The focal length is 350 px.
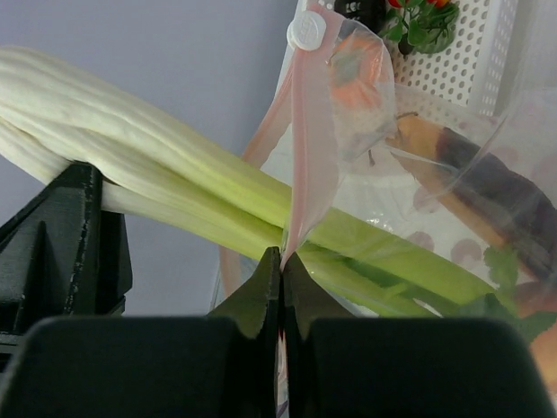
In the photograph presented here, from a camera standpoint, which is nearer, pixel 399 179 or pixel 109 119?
pixel 109 119

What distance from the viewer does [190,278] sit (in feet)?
2.569

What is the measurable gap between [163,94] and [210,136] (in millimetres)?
112

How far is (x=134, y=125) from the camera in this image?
15.1cm

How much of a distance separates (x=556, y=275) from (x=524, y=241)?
0.033 meters

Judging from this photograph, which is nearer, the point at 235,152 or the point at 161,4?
the point at 161,4

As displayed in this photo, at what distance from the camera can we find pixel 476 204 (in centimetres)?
29.3

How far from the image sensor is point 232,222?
164 millimetres

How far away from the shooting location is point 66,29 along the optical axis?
475mm

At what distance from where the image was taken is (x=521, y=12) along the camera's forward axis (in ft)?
1.046

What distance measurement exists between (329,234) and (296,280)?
0.061m

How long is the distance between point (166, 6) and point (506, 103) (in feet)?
1.565

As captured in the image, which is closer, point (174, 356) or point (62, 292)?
point (174, 356)

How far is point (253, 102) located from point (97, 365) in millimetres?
677

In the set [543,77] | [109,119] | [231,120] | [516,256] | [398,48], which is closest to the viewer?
[109,119]

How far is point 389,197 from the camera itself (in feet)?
1.041

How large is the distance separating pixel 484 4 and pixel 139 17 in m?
0.448

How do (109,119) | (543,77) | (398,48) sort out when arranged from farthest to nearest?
1. (398,48)
2. (543,77)
3. (109,119)

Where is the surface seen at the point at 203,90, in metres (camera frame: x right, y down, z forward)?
(-0.130, -0.206, 0.612)

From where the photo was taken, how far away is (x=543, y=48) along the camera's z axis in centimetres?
30.6

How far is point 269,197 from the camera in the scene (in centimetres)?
15.7

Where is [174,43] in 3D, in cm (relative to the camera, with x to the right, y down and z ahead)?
(-16.3, -26.0, 55.4)

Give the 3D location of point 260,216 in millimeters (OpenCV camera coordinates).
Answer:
(-8, 3, 162)
